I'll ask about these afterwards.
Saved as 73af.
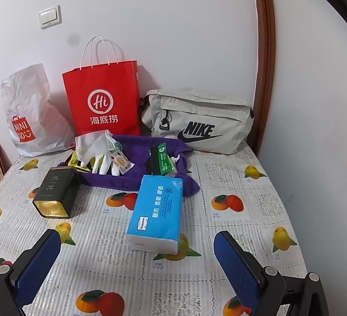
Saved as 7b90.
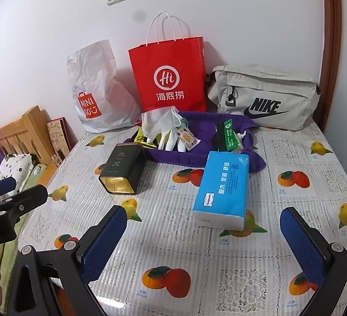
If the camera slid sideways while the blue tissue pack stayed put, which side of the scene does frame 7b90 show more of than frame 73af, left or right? left
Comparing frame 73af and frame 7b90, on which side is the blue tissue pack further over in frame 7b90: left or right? right
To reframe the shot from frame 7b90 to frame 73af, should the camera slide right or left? right
